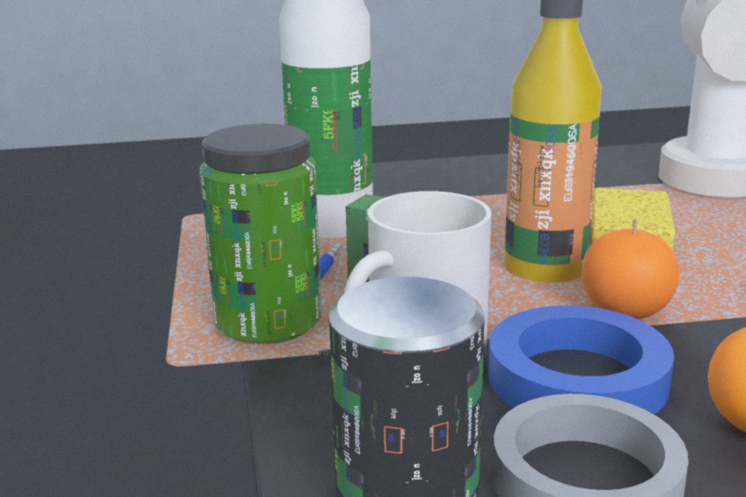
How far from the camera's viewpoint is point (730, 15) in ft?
2.704

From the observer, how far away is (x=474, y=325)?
0.422 m

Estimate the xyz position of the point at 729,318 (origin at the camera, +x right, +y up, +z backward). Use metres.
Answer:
(0.255, -0.050, -0.657)

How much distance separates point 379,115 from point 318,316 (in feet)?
11.924

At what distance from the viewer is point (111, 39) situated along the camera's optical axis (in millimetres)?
3888

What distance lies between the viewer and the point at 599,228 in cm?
74.2

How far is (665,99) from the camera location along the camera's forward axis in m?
4.447

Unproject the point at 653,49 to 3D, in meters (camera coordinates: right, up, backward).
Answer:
(1.325, 0.940, -4.339)

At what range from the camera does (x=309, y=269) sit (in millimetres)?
625

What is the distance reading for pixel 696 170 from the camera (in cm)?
88.2

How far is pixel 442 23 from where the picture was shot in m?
4.114

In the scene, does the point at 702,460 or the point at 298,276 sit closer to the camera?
the point at 702,460

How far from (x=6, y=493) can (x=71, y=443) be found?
0.181 meters

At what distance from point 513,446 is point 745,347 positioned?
0.143 metres

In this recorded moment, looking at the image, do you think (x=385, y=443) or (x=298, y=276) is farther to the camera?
(x=298, y=276)

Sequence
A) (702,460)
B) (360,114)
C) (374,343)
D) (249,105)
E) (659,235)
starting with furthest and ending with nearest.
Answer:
(249,105)
(360,114)
(659,235)
(702,460)
(374,343)

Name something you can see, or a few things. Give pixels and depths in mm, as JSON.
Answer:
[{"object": "can", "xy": [406, 389], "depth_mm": 413}, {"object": "jar", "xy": [261, 231], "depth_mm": 594}]

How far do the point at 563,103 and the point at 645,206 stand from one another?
16.7 cm
